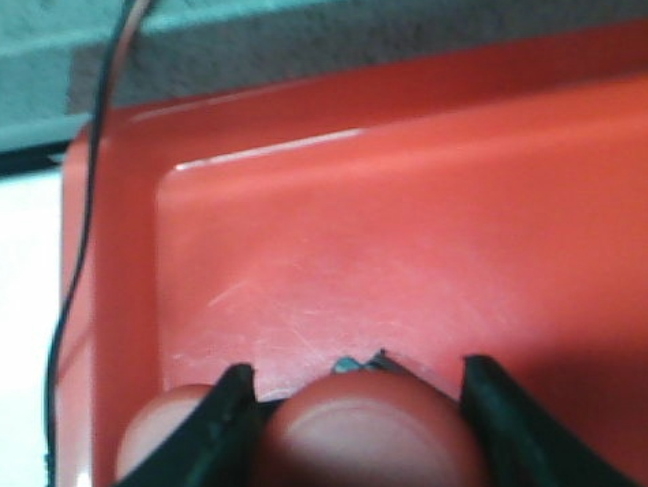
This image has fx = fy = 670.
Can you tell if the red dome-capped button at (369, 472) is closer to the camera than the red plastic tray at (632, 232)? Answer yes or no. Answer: Yes.
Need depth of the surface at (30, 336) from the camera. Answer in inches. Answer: About 10.8 in.
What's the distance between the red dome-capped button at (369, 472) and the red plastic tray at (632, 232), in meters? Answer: Just about 0.183 m.
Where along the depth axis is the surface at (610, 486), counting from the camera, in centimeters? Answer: Around 7.3 cm.
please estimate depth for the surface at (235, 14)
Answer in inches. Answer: Roughly 7.2 in from the viewpoint.
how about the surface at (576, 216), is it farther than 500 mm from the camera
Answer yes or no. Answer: No.
